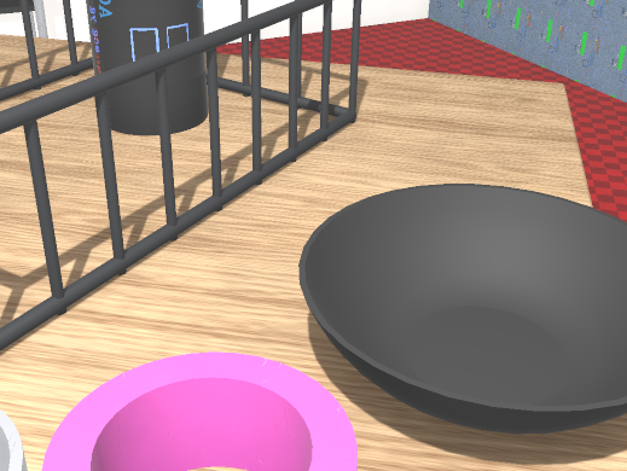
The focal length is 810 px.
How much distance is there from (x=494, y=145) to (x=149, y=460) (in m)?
0.409

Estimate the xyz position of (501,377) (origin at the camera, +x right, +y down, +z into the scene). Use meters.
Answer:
(0.090, 0.068, 0.386)

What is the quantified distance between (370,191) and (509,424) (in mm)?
274

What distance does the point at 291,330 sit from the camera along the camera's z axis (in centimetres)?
42.2

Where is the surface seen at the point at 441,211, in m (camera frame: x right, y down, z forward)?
(0.073, -0.013, 0.457)

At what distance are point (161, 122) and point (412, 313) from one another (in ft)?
0.579

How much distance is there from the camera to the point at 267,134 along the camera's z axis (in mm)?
644

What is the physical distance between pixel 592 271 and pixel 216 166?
0.236 m

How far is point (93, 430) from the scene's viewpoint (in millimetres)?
289

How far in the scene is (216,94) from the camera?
493 mm

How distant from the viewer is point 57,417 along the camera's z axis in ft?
1.192

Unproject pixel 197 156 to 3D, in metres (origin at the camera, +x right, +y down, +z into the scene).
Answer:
(-0.086, -0.059, 0.605)

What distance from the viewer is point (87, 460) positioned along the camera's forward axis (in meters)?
0.277

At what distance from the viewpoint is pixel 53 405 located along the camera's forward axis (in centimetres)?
37.0

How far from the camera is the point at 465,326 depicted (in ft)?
1.382

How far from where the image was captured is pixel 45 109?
1.240ft

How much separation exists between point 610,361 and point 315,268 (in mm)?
149
